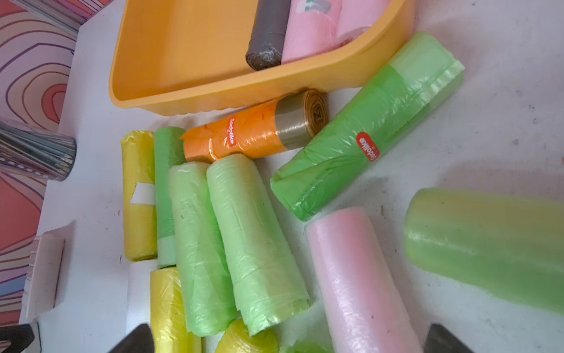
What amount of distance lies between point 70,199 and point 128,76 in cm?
29.2

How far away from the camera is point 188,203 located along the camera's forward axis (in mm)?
269

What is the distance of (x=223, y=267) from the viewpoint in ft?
0.83

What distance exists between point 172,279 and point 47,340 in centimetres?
37.4

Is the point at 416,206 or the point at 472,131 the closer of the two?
the point at 416,206

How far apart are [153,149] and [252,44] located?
0.17 m

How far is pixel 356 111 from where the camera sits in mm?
201

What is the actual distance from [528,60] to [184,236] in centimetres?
29.1

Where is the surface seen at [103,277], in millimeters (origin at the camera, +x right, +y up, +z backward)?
(-257, -137, -417)

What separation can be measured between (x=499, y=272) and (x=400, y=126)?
0.10 metres

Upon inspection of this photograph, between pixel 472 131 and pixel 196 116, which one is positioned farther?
pixel 196 116

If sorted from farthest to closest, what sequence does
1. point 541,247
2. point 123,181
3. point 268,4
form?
point 123,181
point 268,4
point 541,247

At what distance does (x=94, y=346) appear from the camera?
39.8cm

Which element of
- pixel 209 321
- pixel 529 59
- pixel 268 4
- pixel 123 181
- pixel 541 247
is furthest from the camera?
pixel 123 181

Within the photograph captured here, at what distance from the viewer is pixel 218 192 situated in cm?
25.2

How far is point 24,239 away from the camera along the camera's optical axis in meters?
0.62

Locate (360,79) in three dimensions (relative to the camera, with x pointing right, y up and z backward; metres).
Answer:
(0.062, 0.071, -0.222)

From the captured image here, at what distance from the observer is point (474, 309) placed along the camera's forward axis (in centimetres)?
17.5

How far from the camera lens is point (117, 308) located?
15.17 inches

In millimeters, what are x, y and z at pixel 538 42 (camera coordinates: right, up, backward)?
(168, 82, -182)

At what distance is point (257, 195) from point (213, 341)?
0.494ft

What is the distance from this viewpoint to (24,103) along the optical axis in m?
0.63

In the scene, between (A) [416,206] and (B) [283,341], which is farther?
(B) [283,341]
